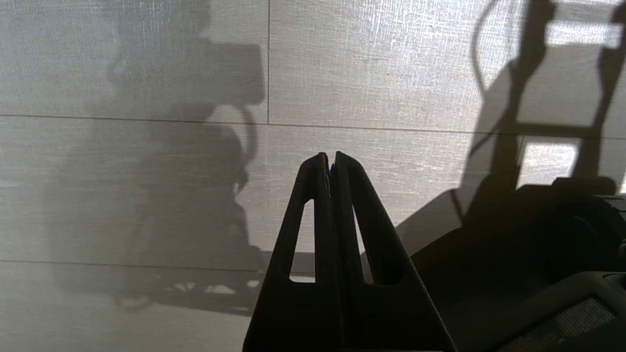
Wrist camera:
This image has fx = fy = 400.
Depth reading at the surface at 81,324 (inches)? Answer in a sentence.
The surface at 81,324 is at a depth of 21.4 inches.
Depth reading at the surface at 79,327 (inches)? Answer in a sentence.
The surface at 79,327 is at a depth of 21.5 inches.
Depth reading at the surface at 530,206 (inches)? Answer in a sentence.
The surface at 530,206 is at a depth of 18.8 inches.
